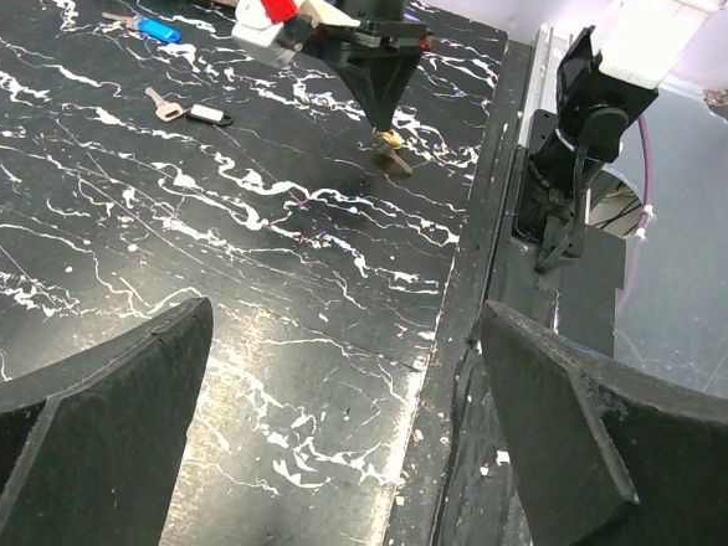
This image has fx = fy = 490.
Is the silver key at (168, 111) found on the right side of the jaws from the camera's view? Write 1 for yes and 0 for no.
0
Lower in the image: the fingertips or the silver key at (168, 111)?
the fingertips
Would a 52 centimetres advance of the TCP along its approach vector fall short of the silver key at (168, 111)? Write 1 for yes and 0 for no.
0
